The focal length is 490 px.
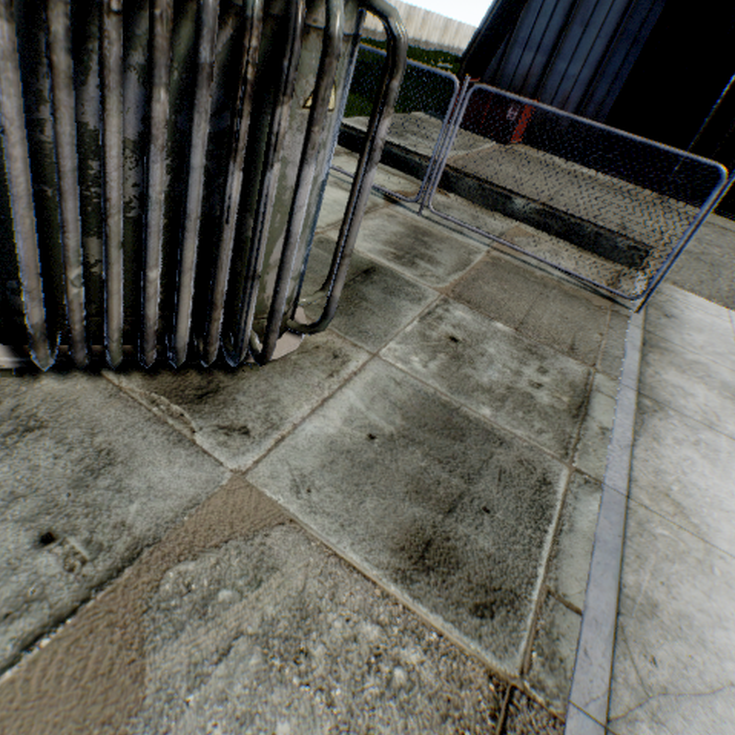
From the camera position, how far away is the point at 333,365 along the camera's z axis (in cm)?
450

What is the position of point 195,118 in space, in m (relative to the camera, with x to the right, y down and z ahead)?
(-0.86, -1.24, 2.31)

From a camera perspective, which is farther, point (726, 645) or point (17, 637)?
point (726, 645)

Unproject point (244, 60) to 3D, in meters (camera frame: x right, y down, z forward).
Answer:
(-0.59, -1.48, 2.22)

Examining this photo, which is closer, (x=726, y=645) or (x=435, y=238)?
(x=726, y=645)

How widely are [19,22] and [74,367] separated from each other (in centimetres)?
224

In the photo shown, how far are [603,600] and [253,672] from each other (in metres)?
2.28

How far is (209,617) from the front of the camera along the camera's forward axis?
8.50 ft

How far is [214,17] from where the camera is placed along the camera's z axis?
2.07 metres

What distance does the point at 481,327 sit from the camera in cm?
585

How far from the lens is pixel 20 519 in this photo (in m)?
2.66

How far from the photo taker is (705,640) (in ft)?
11.2

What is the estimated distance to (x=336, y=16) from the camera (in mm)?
2266

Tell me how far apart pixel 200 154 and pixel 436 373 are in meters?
3.10

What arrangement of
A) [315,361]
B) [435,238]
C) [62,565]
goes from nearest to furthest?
[62,565]
[315,361]
[435,238]

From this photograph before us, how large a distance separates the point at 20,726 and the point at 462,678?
206 centimetres

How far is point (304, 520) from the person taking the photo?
319cm

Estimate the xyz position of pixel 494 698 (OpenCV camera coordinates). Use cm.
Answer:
(65, 171, 274)

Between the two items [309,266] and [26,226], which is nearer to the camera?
[26,226]

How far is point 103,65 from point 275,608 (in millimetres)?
2821

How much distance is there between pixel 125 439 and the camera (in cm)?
324

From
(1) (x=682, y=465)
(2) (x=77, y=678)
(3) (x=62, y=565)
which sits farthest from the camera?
(1) (x=682, y=465)

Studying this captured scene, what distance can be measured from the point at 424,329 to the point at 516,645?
3191mm
